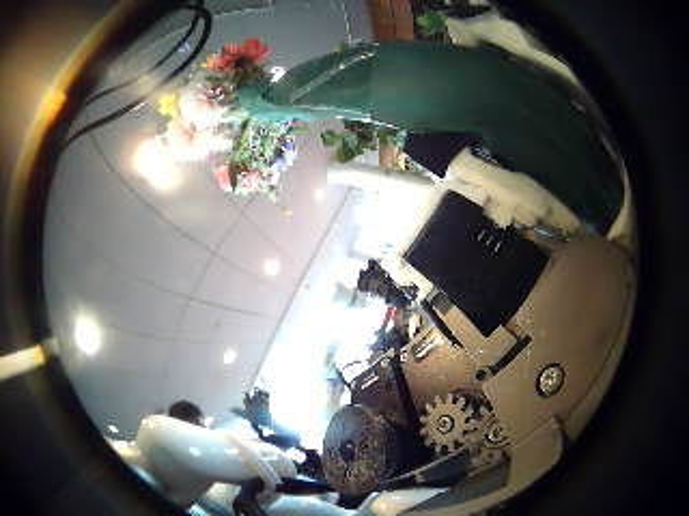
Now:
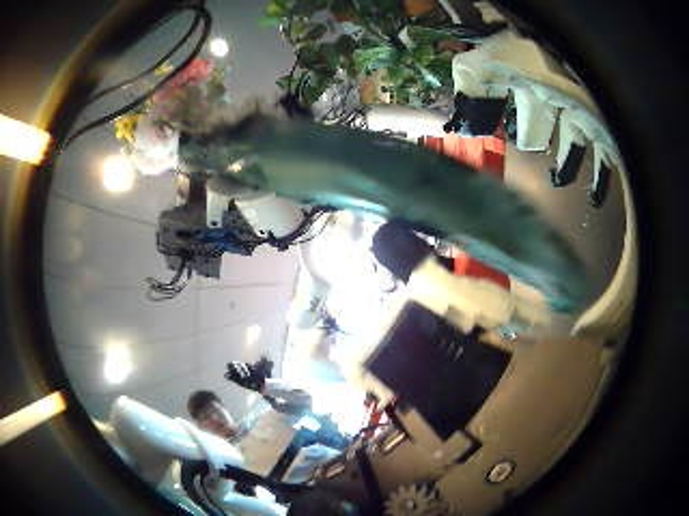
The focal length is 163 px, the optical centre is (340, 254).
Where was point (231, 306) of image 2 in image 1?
[216, 325]
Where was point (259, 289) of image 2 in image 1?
[247, 316]
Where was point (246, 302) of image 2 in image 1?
[232, 325]
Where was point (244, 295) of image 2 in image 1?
[232, 318]
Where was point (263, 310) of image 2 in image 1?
[245, 338]
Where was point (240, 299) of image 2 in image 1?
[226, 321]
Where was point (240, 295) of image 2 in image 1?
[228, 317]
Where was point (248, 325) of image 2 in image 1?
[227, 349]
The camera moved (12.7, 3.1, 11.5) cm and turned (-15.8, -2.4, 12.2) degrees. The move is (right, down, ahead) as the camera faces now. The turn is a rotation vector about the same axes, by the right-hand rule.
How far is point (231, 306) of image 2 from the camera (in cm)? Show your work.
Same point in image 1: (216, 325)
Lens distortion: too large to triangulate
Depth ≈ 208.9 cm
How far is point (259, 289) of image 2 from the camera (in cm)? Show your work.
Same point in image 1: (247, 316)
Lens distortion: too large to triangulate
Depth ≈ 262.5 cm
